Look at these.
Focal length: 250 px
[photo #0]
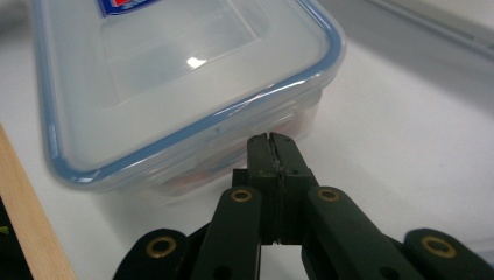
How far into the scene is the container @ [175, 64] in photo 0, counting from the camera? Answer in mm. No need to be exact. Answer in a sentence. Seen from the camera, the container @ [175, 64] in photo 0 lies at a depth of 191 mm.
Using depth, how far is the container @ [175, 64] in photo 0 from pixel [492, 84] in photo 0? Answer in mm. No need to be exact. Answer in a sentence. Measured point to point, the container @ [175, 64] in photo 0 and pixel [492, 84] in photo 0 are 209 mm apart.
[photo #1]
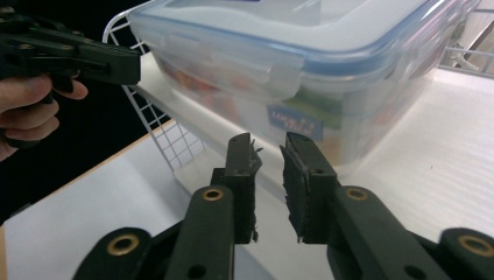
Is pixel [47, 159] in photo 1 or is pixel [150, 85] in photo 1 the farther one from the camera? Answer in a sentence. Measured from the camera, the farther of pixel [47, 159] in photo 1 and pixel [150, 85] in photo 1 is pixel [47, 159] in photo 1.
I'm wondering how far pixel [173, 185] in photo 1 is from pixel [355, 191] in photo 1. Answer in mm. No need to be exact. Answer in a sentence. The distance from pixel [355, 191] in photo 1 to pixel [173, 185] in photo 1 is 389 mm.
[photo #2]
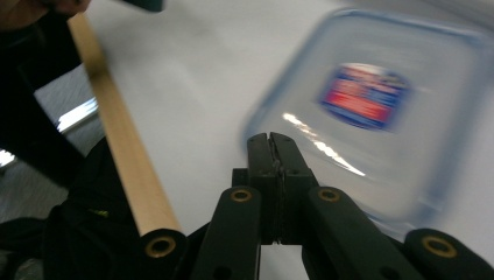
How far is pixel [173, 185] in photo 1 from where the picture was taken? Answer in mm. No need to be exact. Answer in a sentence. Pixel [173, 185] in photo 1 sits 424 mm from the camera.
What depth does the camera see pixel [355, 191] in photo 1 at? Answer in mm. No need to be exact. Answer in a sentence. Relative to the camera, pixel [355, 191] in photo 1 sits at a depth of 72 mm.
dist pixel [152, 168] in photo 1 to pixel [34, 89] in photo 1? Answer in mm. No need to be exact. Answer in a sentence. The distance of pixel [152, 168] in photo 1 from pixel [34, 89] in photo 1 is about 293 mm.
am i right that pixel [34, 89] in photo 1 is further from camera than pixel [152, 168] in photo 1 no
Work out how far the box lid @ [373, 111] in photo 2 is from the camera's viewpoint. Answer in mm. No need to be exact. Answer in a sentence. Seen from the camera, the box lid @ [373, 111] in photo 2 lies at a depth of 182 mm.
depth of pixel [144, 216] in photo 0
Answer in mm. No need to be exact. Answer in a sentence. Pixel [144, 216] in photo 0 sits 151 mm from the camera.
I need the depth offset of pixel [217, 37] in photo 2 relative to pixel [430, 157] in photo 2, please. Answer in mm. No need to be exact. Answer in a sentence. The extra depth of pixel [217, 37] in photo 2 over pixel [430, 157] in photo 2 is 97 mm.
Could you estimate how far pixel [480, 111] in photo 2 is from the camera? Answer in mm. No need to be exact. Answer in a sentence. The depth of pixel [480, 111] in photo 2 is 166 mm.
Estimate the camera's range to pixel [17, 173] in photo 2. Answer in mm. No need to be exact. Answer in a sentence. From where the picture was taken, pixel [17, 173] in photo 2 is about 1182 mm away.
